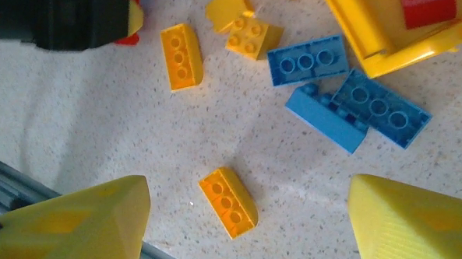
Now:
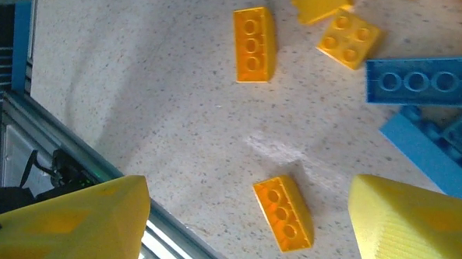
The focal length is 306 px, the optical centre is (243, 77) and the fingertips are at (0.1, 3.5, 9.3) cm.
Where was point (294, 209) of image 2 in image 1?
[235, 196]
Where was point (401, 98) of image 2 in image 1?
[298, 77]
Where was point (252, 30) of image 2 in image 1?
[177, 45]
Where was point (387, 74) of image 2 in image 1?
[284, 60]
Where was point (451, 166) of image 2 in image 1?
[343, 124]
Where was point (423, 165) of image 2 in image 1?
[328, 131]
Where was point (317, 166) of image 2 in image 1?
[251, 154]
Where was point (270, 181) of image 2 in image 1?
[212, 175]
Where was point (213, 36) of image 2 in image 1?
[149, 58]
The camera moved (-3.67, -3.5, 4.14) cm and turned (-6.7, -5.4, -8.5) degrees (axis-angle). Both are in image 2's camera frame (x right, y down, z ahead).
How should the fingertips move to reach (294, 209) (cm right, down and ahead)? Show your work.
Match in image 1: (235, 196)
Lens distortion: small
Without the rotation = (235, 196) rotated by (6.7, 5.4, 8.5) degrees = (249, 156)
Parallax in y = 156 − 209 = -53 px
Pixels from centre = 156 − 77 = 79 px
Depth = (focal length × move down − pixels from centre × move ahead) ÷ parallax = (306 × (-3.5) − 79 × 4.14) ÷ (-53) = (-1071 − 327.06) ÷ (-53) = -1398.06 ÷ (-53) = 26.4 cm
Right of the camera ≈ 4.4 cm
Down from the camera ≈ 11.6 cm
Offset = (right, down, depth) − fingertips = (4.4, 11.6, 26.4) − (0.1, 3.5, 9.3) = (4.3, 8.1, 17.1) cm
Between the fingers? no
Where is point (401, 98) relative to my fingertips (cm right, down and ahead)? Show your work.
Match in image 1: (298, 77)
Lens distortion: small
Without the rotation = (298, 77) rotated by (6.7, 5.4, 8.5) degrees = (331, 51)
Parallax in x = 331 − 401 = -70 px
Pixels from centre = 331 − 243 = 88 px
Depth = (focal length × move right − pixels from centre × move ahead) ÷ parallax = (306 × (-3.67) − 88 × 4.14) ÷ (-70) = (-1123.02 − 364.32) ÷ (-70) = -1487.34 ÷ (-70) = 21.2 cm
Right of the camera = (x − centre x) × depth ÷ focal length = (401 − 243) × 21.2 ÷ 306 = 10.9 cm
Down from the camera = (y − centre y) × depth ÷ focal length = (98 − 77) × 21.2 ÷ 306 = 1.5 cm
Offset = (right, down, depth) − fingertips = (10.9, 1.5, 21.2) − (0.1, 3.5, 9.3) = (10.8, -2.0, 11.9) cm
Between the fingers? no
